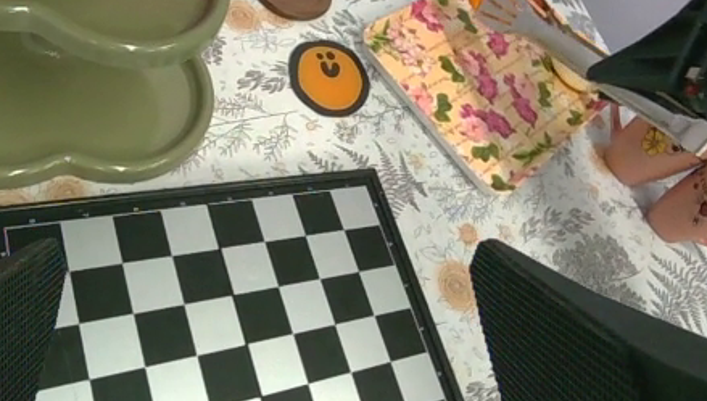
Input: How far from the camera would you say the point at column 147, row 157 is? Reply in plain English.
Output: It's about 20.0 inches away.
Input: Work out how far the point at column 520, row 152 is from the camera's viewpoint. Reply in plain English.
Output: Approximately 28.4 inches.
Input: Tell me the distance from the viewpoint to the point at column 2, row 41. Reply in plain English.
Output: The point at column 2, row 41 sits about 19.5 inches away.
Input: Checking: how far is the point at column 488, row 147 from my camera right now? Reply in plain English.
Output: I'd estimate 27.6 inches.
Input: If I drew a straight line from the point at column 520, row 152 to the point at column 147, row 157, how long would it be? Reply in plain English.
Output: Just about 15.2 inches.
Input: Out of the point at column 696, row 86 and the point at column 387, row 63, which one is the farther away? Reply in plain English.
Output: The point at column 387, row 63 is the more distant one.
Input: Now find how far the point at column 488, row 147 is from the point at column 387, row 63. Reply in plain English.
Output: It comes to 5.1 inches.
